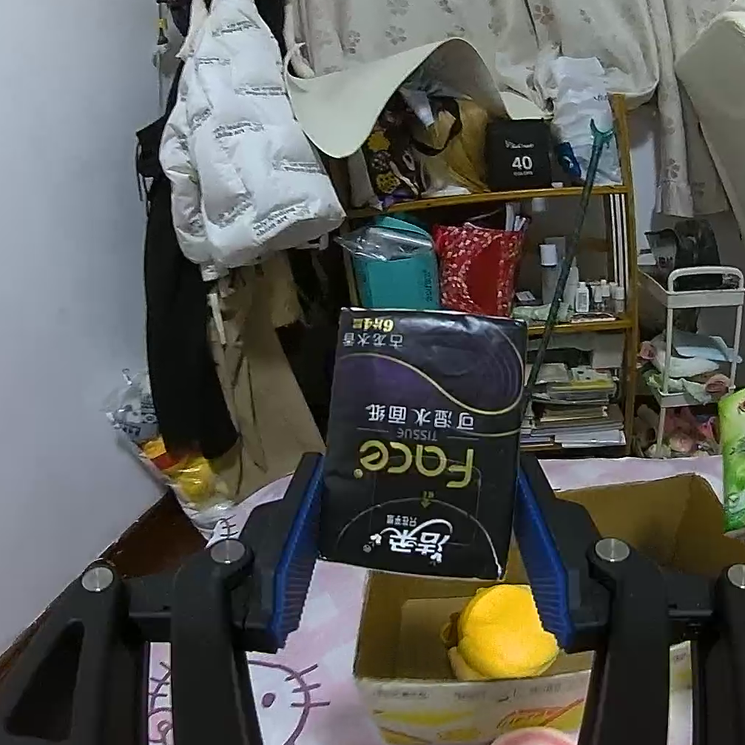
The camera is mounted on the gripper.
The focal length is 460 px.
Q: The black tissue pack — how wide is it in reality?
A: I'd say 4.5 cm.
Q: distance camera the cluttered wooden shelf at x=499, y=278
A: Approximately 104.8 cm.
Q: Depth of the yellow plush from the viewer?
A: Estimated at 25.9 cm.
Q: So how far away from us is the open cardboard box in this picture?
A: 30.5 cm.
